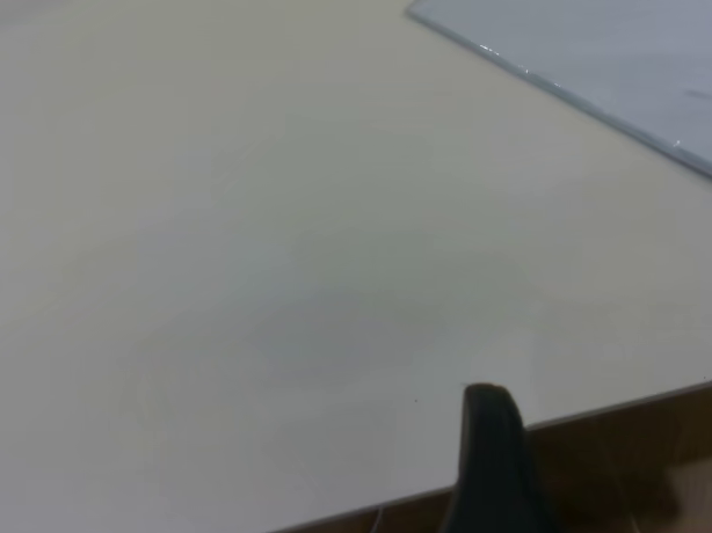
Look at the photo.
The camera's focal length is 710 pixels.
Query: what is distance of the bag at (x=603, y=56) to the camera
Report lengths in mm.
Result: 587 millimetres
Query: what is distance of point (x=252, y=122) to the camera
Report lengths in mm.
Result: 583 millimetres
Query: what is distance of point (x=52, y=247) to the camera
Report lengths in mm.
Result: 541 millimetres
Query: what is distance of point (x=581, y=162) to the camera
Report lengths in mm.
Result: 544 millimetres
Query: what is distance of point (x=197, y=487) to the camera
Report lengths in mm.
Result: 455 millimetres
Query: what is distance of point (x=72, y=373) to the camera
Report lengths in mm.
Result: 495 millimetres
